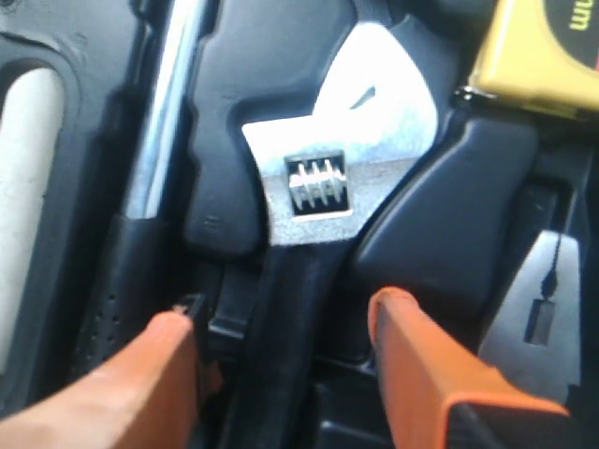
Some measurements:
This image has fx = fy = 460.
the spot at <316, 249> further than 0.052 meters from cam
Answer: yes
Give an estimate of the distance between the spot at <343, 41> and the spot at <316, 249>. Round it.
Answer: 0.05 meters
Quick one: depth of the spot at <309, 217>? Round it.
Answer: 0.11 meters
how far away is the spot at <380, 107> from the spot at <309, 217>
Round it.
Answer: 0.03 meters
I want to know how far the spot at <213, 201> is from the camera. Round it.
Answer: 0.11 meters
I want to know how far the spot at <14, 386> is from the spot at <213, 201>. Round it.
Answer: 0.06 meters
Depth of the spot at <343, 41> from the viewer? Round it.
Answer: 0.11 meters
